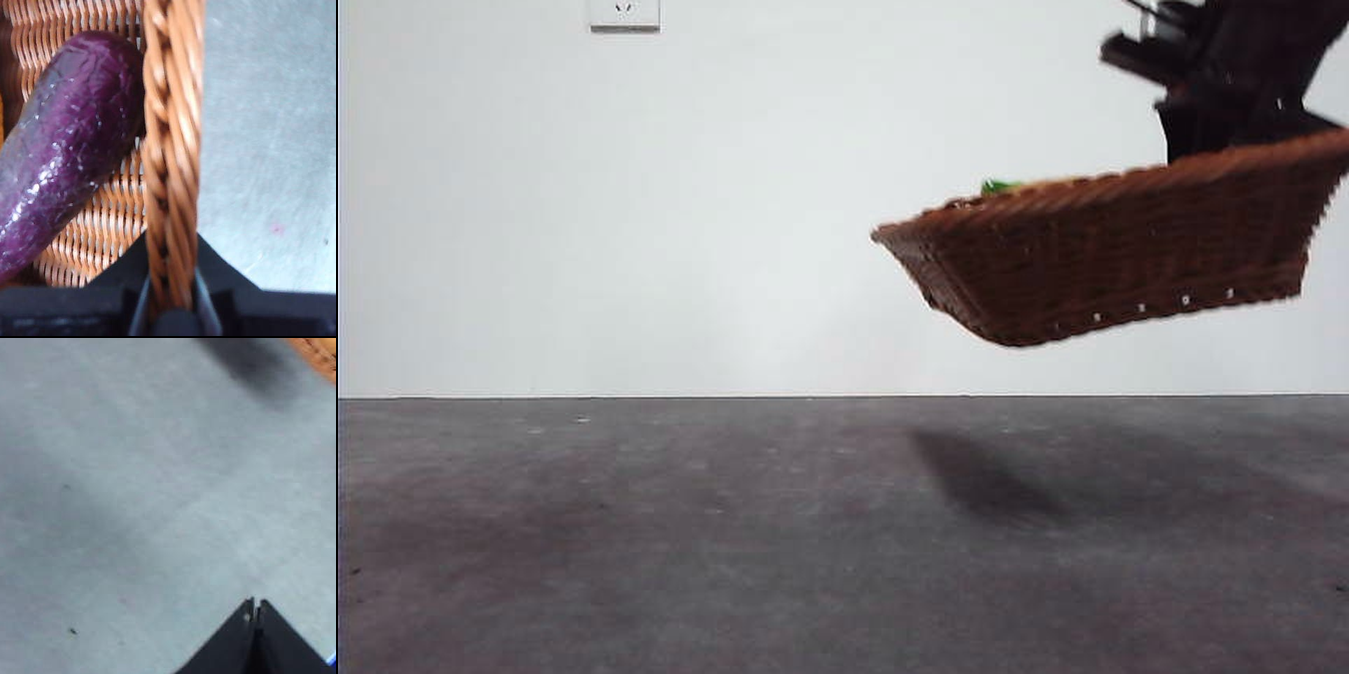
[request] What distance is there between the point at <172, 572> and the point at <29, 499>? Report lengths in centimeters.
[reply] about 13.3 cm
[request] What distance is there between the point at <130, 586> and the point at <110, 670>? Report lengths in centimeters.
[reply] about 6.7 cm
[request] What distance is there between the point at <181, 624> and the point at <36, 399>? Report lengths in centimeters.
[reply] about 24.1 cm
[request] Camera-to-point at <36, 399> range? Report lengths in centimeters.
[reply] about 50.2 cm
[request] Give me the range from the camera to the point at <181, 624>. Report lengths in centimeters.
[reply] about 42.8 cm
